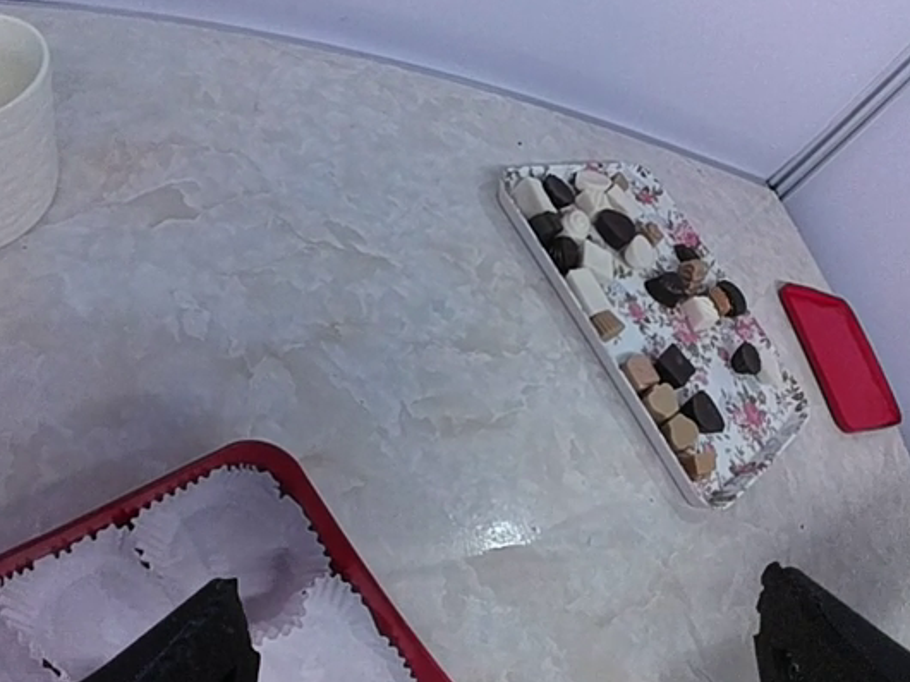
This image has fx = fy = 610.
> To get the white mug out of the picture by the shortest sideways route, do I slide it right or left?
left
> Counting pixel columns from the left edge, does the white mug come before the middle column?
yes
